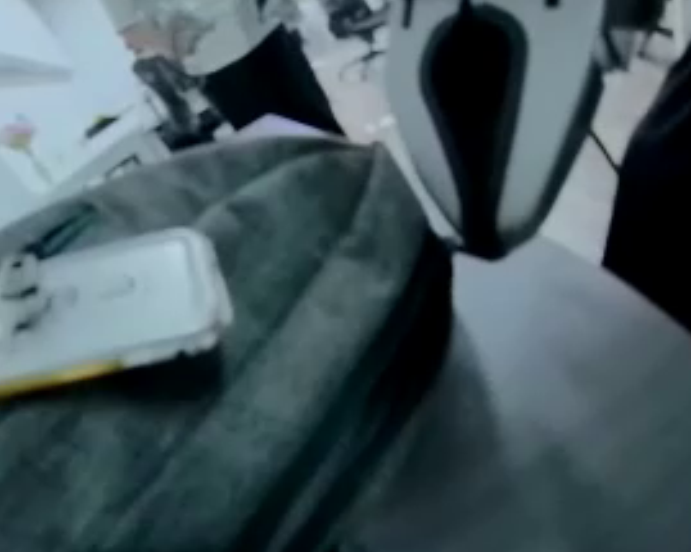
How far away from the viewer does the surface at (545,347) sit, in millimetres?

roughly 182 mm

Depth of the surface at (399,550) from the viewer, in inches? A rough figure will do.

roughly 5 in

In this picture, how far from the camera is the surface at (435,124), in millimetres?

roughly 159 mm

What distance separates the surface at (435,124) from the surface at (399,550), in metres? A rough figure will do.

roughly 0.16 m

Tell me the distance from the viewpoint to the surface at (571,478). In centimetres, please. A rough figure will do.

roughly 13 cm

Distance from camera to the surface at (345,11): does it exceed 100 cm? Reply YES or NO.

YES

